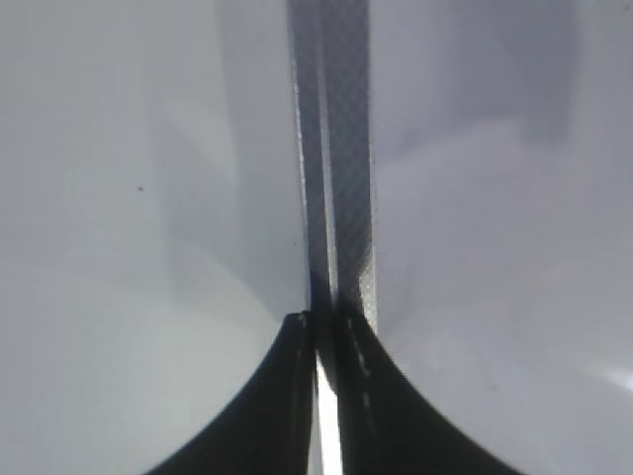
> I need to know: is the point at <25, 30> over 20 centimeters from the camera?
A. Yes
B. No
B. No
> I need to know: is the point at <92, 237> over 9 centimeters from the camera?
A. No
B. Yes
B. Yes
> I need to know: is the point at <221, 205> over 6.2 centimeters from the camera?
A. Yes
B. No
A. Yes
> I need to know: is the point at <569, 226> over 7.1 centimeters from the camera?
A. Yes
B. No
A. Yes
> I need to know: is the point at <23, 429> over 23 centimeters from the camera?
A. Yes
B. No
B. No
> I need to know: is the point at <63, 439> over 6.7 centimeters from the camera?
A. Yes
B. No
A. Yes
